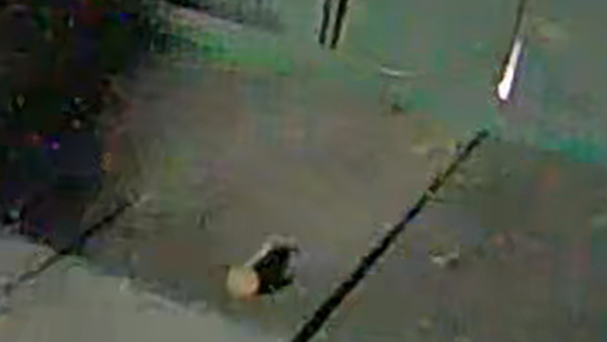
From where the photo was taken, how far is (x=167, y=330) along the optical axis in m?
0.416

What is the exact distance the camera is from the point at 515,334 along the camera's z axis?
0.439 meters

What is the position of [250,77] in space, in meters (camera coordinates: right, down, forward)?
(-0.027, -0.048, 0.683)

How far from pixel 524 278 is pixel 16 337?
178 millimetres

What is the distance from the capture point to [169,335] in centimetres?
41.2

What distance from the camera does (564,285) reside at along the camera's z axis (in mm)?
472

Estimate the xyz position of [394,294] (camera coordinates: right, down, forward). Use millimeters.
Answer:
(30, 41, 450)

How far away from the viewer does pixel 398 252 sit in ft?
1.568

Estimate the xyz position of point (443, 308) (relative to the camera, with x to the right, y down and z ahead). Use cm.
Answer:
(4.5, 4.5, 44.5)

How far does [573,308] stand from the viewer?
0.456m

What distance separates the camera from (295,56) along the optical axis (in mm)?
675

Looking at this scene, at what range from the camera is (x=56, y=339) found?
1.318 feet

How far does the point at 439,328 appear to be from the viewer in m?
0.435
